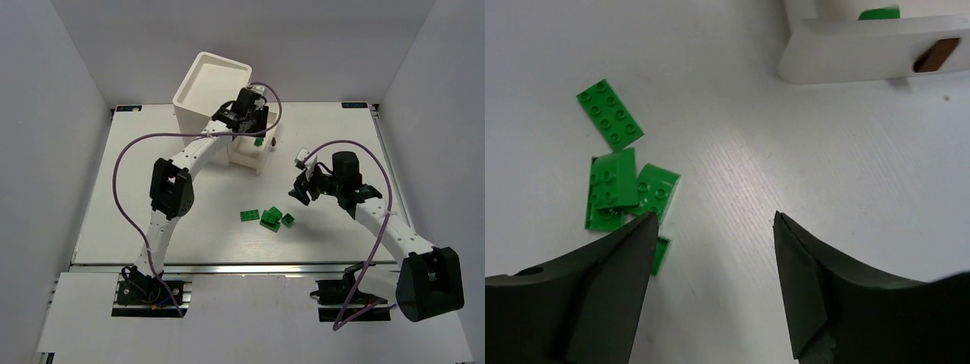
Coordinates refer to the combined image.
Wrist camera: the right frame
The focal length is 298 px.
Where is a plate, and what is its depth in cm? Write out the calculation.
Pixel: (610, 113)
Opposite edges: (595, 126), (623, 106)
Size in pixels = √((623 - 595)² + (126 - 106)²) = 34 px
Actual size ≈ 3.1 cm
Depth = focal length · actual size / size in pixels = 298 · 3.1 / 34 = 27.2 cm
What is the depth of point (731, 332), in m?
0.26
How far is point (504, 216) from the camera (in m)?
0.26
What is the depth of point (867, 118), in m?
0.30
